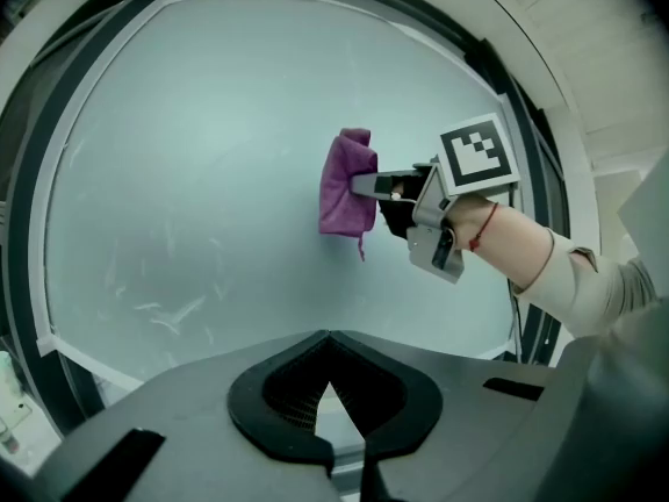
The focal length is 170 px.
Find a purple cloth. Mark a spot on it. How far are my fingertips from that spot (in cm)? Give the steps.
Where the fingertips would meet: at (334, 326), depth ~ 11.0 cm
Purple cloth: at (347, 214), depth ~ 23.4 cm
Forward = object depth - fingertip depth = 23.4 - 11.0 = 12.4 cm
Right of the fingertips ~ 2.6 cm
Down from the fingertips ~ -9.7 cm
Total distance = sqrt(forward**2 + right**2 + down**2) = sqrt(12.4**2 + 2.6**2 + (-9.7)**2) = 16.0 cm
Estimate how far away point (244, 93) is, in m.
0.264
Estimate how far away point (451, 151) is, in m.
0.121
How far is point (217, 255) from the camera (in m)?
0.258
